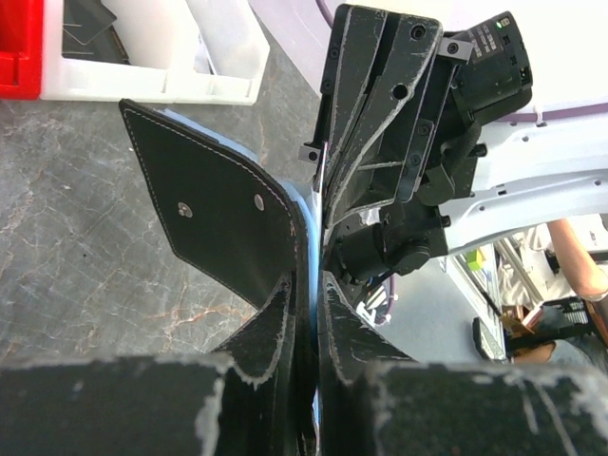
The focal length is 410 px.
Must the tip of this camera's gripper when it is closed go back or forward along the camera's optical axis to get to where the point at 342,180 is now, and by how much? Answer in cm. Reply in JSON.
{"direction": "forward", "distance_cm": 3.9}

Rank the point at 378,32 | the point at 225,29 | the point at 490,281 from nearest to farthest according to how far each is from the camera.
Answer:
the point at 378,32, the point at 225,29, the point at 490,281

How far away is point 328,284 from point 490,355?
31.10 inches

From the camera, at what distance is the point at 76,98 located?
304mm

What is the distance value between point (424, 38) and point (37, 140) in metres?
0.272

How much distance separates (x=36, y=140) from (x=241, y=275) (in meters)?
0.216

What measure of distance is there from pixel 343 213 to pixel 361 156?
0.095 feet

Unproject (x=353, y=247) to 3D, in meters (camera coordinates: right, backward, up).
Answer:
(0.062, -0.505, -0.024)

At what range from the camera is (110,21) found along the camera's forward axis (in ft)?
1.202

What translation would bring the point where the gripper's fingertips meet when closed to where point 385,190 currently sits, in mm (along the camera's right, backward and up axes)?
(48, -98, 42)

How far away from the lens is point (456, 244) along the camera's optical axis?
444mm

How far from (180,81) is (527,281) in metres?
1.346

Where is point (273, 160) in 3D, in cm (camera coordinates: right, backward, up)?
(-3.8, -51.9, 8.5)

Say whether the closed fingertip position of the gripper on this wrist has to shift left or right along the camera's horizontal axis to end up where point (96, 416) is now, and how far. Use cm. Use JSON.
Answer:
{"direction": "left", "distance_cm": 1.8}

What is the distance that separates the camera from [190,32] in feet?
1.172

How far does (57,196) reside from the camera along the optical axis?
0.295 meters

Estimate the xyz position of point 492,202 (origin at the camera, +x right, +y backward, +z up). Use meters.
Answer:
(0.195, -0.419, 0.026)

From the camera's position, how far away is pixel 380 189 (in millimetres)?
247

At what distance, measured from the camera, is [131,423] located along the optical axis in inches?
1.22

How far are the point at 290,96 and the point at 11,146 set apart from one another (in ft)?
1.338

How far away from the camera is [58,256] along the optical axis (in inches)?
11.01

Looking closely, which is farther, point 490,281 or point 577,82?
point 490,281

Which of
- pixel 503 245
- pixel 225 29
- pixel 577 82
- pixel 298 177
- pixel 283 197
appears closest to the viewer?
pixel 283 197

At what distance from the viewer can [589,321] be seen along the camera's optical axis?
9.634ft

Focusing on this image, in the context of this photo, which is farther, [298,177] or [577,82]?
[577,82]

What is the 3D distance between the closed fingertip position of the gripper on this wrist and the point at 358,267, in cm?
36.3

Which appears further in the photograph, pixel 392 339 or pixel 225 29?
pixel 392 339
